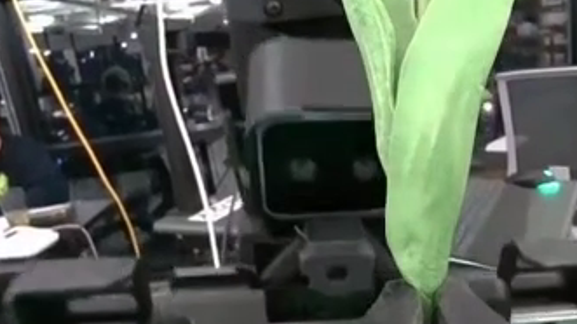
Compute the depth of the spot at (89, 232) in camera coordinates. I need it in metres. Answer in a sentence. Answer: The camera sees the spot at (89, 232) at a depth of 2.13 meters.
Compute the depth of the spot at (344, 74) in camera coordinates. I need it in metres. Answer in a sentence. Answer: The camera sees the spot at (344, 74) at a depth of 0.17 meters.
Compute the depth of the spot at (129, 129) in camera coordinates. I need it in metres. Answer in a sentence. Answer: The camera sees the spot at (129, 129) at a depth of 3.48 meters.
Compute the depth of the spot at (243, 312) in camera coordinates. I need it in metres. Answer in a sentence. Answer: The camera sees the spot at (243, 312) at a depth of 0.15 meters.
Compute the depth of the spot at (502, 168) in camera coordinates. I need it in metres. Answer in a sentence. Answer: The camera sees the spot at (502, 168) at a depth of 2.09 meters.
